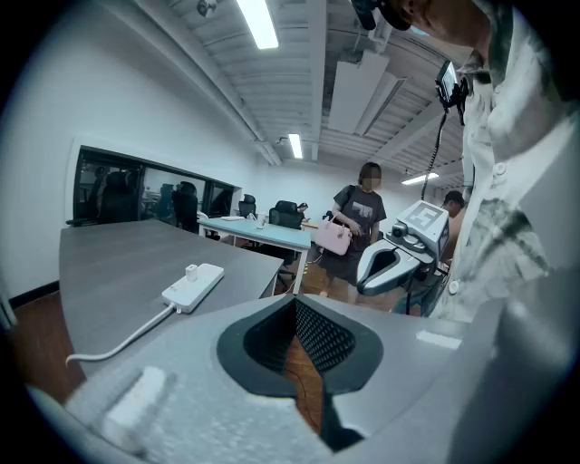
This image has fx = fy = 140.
**Which one is farther, camera-wise: the small white charger or point column 300, row 143?**
Point column 300, row 143 is more distant.

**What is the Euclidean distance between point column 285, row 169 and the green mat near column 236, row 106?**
I don't see any green mat in this image.

